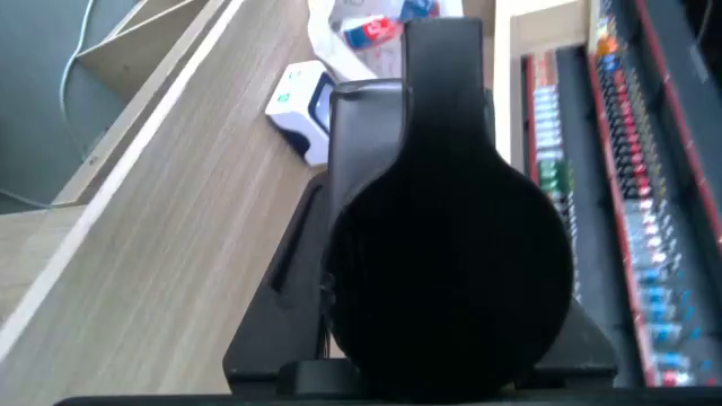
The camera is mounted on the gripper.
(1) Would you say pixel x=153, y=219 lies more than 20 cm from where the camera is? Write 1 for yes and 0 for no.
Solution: 1
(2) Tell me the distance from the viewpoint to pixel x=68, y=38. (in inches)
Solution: The depth of pixel x=68, y=38 is 36.0 in.
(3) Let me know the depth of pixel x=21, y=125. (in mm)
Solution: Along the camera's viewing axis, pixel x=21, y=125 is 818 mm out.
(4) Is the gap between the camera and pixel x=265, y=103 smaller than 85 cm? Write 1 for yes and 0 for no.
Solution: 1
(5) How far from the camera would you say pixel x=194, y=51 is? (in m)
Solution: Along the camera's viewing axis, pixel x=194, y=51 is 0.411 m out.
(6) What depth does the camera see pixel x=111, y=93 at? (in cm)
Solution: From the viewpoint of this photo, pixel x=111, y=93 is 95.7 cm away.
